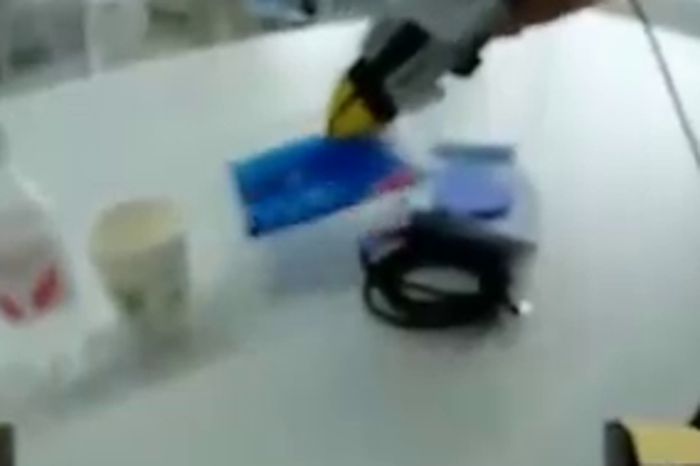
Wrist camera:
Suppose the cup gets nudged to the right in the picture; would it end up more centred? yes
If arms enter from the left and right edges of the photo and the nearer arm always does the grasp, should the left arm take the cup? yes
